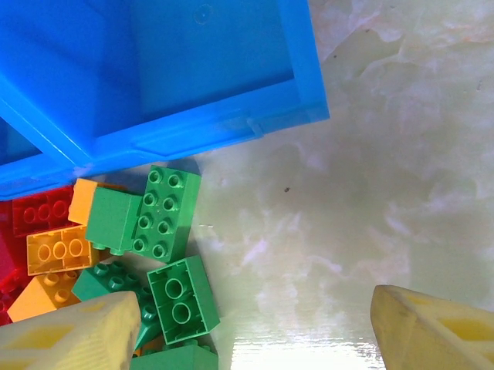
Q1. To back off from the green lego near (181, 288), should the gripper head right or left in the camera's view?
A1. Right.

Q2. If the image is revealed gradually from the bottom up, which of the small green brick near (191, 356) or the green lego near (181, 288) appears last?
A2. The green lego.

